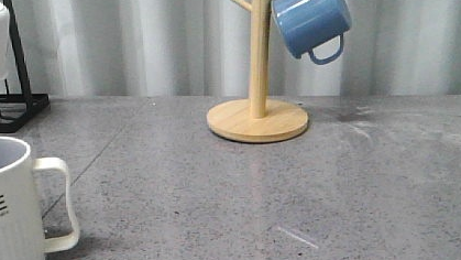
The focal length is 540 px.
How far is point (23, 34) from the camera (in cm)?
81.7
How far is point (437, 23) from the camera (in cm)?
72.9
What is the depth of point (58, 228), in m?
0.483
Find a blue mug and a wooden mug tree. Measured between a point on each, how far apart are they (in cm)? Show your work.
Blue mug: at (313, 15), depth: about 58.4 cm
Wooden mug tree: at (253, 120), depth: about 66.9 cm
Offset across the image: about 11.4 cm
Depth offset = 66.9 - 58.4 = 8.5 cm
Distance = sqrt(offset across the image^2 + depth offset^2) = sqrt(11.4^2 + 8.5^2) = 14.2 cm
